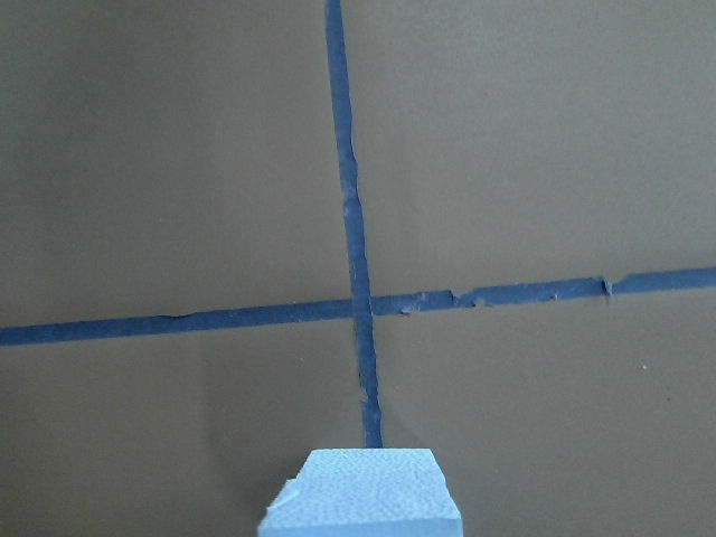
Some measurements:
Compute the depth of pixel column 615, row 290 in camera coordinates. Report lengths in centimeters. About 26.9 centimeters.
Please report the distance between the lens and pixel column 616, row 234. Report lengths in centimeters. About 27.2 centimeters.
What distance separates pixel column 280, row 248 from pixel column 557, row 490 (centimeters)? About 18.5 centimeters.
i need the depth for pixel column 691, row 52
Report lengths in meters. About 0.284 meters.
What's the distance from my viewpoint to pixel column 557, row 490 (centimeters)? About 25.7 centimeters.
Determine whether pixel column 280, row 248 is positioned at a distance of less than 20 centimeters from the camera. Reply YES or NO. NO.
